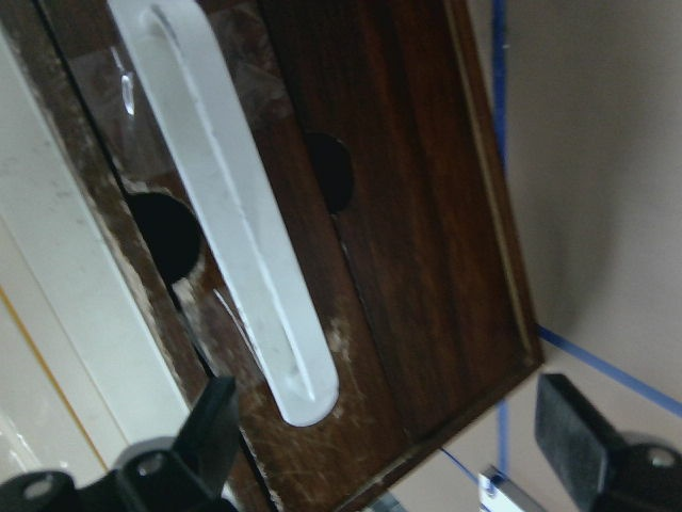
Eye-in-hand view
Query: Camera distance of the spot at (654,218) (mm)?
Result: 226
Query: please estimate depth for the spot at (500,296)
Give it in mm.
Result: 298
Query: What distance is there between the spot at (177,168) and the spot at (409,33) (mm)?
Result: 130
